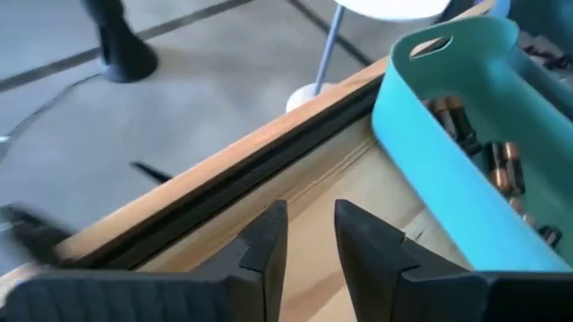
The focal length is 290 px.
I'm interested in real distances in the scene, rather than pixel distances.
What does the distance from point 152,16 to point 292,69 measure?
0.856m

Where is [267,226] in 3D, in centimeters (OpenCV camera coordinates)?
(-0.6, 1.7, 8.0)

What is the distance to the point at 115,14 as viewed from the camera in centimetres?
118.2

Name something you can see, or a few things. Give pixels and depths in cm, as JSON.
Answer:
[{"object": "dark rail", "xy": [233, 192], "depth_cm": 21.3}]

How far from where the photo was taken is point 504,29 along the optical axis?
0.237 metres

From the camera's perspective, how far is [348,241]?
8.7 cm

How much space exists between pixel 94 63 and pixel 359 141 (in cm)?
158.9

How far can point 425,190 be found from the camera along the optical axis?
21.6 centimetres

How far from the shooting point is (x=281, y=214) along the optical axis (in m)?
0.090

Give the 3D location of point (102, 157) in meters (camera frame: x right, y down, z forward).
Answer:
(-0.754, -0.022, 1.168)

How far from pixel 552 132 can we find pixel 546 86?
46 mm

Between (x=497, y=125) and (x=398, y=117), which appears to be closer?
(x=398, y=117)

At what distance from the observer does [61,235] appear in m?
0.184

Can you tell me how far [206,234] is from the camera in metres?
0.209

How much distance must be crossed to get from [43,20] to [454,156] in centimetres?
204.3

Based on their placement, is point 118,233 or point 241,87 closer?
point 118,233

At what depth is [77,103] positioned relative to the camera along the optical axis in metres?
1.278

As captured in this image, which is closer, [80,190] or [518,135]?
[518,135]
